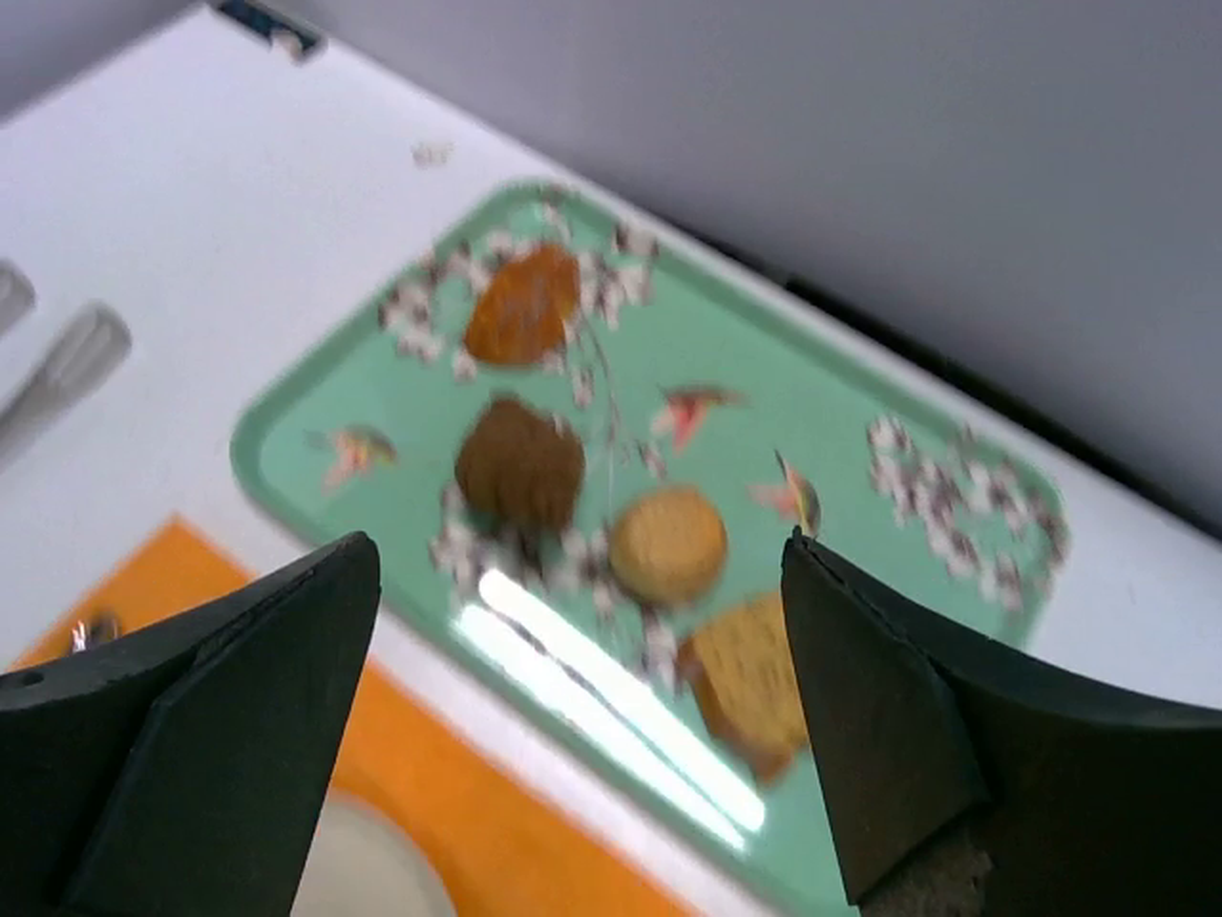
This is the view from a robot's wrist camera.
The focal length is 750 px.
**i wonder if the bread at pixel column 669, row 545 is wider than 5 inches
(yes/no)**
no

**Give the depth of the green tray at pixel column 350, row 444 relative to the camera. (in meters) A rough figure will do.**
Depth: 0.45 meters.

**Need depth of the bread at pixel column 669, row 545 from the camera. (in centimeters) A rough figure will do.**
The camera is 40 centimeters from the bread at pixel column 669, row 545.

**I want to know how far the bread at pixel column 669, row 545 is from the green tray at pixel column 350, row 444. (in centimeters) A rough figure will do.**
~20 centimeters

